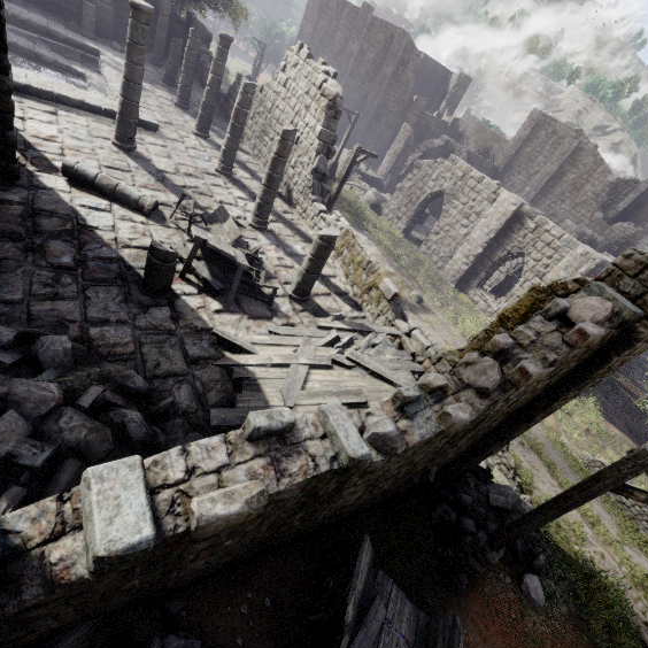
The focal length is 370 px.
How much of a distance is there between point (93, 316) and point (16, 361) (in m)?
1.94

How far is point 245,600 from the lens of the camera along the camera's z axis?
5715 mm

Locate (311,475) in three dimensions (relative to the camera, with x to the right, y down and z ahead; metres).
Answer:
(-0.13, 1.73, 4.18)

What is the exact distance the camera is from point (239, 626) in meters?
5.42

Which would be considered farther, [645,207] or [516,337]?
[645,207]

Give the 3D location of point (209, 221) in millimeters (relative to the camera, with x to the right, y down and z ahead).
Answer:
(-3554, -3196, 11606)

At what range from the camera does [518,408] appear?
7.33m

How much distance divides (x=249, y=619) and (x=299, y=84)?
55.7 feet

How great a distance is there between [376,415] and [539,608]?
288 inches

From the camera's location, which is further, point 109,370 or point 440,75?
point 440,75

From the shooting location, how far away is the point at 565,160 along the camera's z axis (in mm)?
35270

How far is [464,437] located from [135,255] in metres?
8.28

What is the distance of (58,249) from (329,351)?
20.2ft

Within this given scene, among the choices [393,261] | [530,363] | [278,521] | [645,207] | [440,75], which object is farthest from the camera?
[440,75]

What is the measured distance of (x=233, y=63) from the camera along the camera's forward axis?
2020 inches

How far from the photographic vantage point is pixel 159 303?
8007mm

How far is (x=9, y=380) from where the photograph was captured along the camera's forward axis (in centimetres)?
486

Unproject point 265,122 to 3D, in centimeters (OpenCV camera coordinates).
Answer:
(-264, -921, 1707)

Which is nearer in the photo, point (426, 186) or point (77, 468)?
point (77, 468)

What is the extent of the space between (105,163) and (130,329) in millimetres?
6969

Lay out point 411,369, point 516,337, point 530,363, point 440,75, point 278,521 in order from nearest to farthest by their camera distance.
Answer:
point 278,521 → point 530,363 → point 516,337 → point 411,369 → point 440,75

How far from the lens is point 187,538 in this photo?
12.2 feet

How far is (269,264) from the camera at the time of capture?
11.3m
